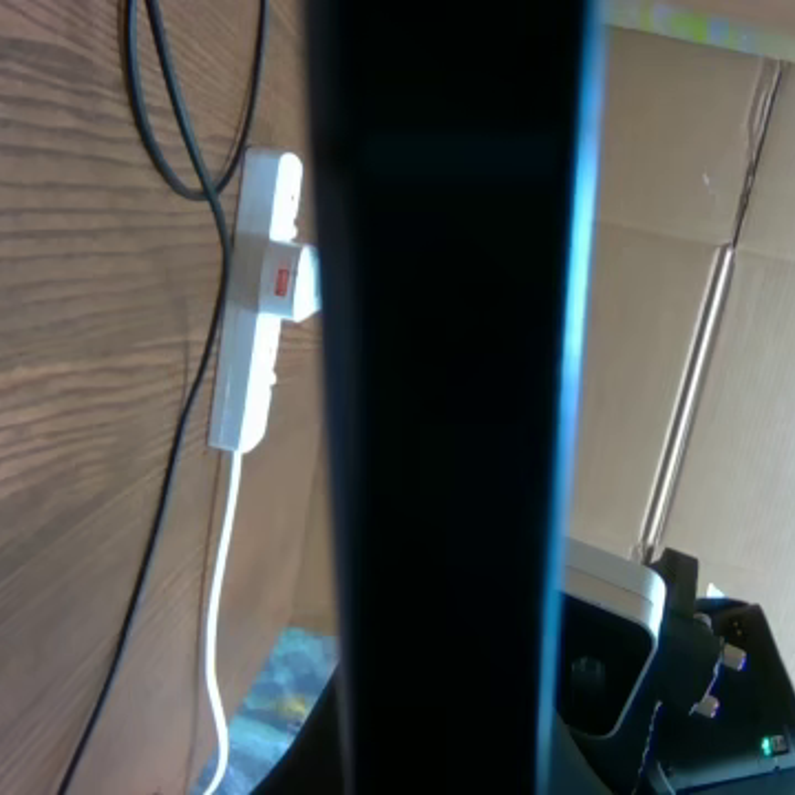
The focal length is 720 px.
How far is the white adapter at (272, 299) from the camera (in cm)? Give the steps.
True span ≈ 20.2 cm
Edge pixels: (252, 447), (292, 156)
Span in the image = √((292 − 252)² + (447 − 156)²) = 294 px
Depth = focal length × true span ÷ span in the image = 720 × 20.2 ÷ 294 = 49.5 cm
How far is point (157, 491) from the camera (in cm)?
42.9
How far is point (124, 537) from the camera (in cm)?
39.6
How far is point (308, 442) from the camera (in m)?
0.810
